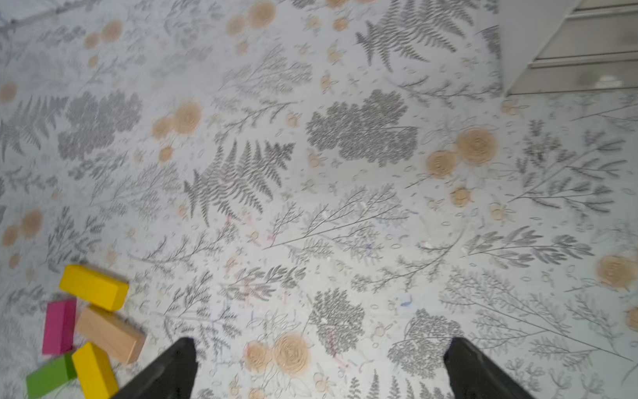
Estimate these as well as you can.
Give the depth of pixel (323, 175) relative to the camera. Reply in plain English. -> It's 31.1 cm away.
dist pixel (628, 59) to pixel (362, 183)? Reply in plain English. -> approx 25.1 cm
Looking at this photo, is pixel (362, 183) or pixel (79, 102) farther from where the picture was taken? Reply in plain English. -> Pixel (79, 102) is further.
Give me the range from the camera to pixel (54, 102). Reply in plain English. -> 42.8 cm, roughly.
